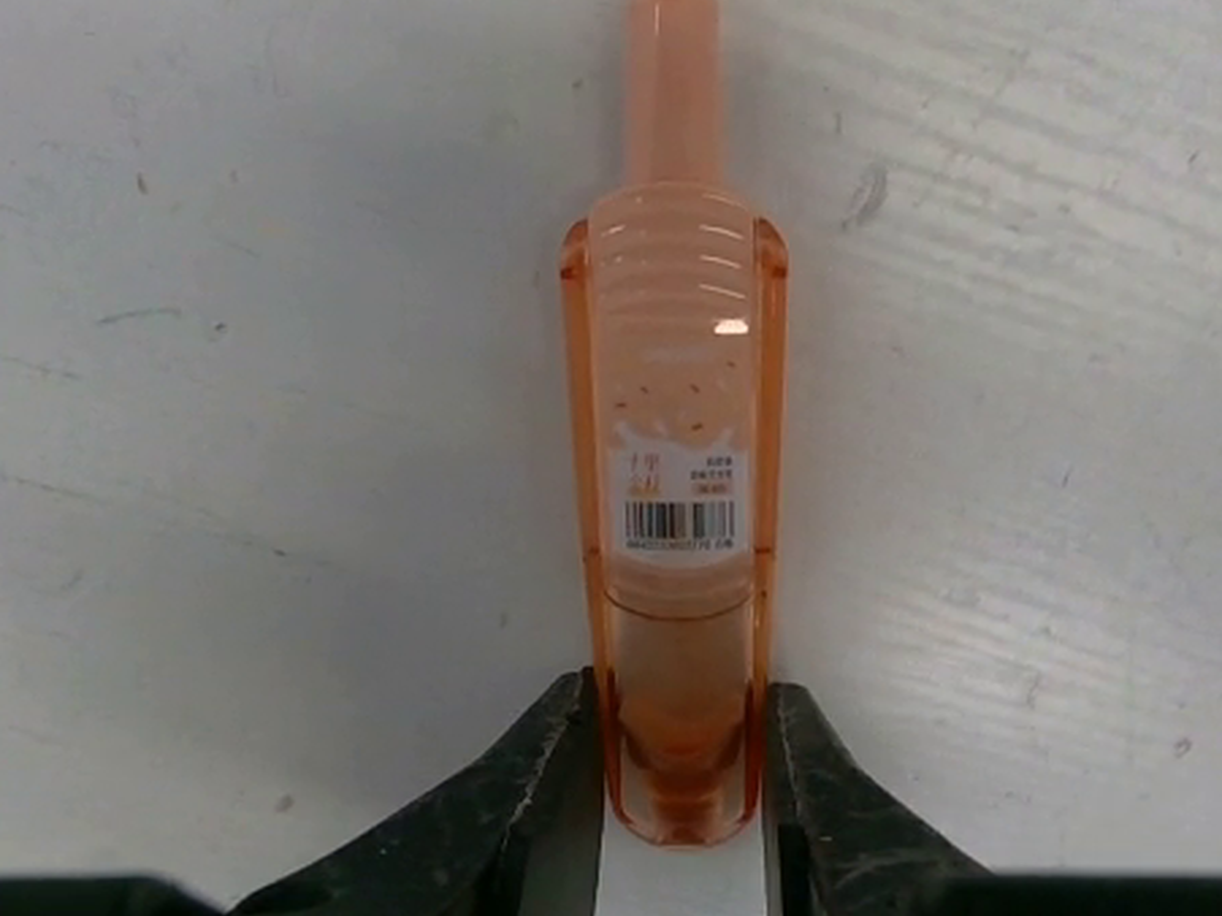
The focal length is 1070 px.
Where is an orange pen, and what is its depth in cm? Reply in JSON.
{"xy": [676, 269], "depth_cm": 11.9}
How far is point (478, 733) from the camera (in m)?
0.153
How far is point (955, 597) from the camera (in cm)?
14.6
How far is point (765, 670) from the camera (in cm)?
14.3
